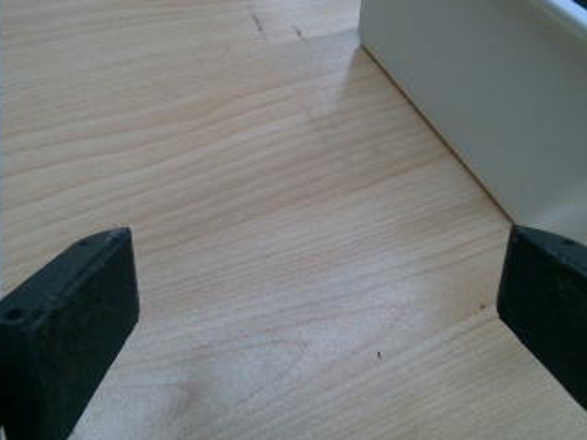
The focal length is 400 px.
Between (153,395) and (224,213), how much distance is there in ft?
0.25

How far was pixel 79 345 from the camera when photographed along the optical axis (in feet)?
0.23

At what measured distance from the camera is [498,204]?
0.18 meters

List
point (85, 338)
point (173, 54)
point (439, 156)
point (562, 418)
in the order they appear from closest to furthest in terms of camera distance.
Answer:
point (85, 338), point (562, 418), point (439, 156), point (173, 54)

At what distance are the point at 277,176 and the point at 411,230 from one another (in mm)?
64

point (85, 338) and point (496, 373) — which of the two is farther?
point (496, 373)

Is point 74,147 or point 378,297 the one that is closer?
point 378,297

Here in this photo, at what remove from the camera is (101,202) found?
0.17 meters

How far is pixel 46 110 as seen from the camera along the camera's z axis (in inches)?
7.80

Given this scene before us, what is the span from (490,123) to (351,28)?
0.12 metres

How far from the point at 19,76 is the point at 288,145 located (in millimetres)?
156

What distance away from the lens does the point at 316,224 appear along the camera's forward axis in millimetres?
171

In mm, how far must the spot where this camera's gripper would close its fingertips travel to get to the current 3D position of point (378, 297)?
55

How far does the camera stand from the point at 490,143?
0.560 ft

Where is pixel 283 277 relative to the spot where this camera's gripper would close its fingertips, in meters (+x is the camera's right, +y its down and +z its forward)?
(-0.008, 0.015, 0.043)

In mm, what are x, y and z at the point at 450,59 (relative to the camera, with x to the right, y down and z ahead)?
(68, -69, 175)

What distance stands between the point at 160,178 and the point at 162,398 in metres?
0.09

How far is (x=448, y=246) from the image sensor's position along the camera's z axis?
0.554ft

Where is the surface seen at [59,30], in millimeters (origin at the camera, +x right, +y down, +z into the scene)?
(-143, -116, 235)

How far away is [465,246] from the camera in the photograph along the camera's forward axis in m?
0.17

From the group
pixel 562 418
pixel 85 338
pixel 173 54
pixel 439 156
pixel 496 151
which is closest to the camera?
pixel 85 338

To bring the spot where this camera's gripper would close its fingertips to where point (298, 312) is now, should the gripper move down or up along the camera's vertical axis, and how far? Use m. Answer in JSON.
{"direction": "down", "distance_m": 0.027}

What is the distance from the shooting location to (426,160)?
194 millimetres

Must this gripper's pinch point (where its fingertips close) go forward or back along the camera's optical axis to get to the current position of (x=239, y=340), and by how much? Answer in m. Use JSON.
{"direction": "forward", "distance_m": 0.029}

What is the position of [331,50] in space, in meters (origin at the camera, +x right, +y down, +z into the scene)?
(0.022, -0.101, 0.238)

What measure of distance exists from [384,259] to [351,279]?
0.02 metres
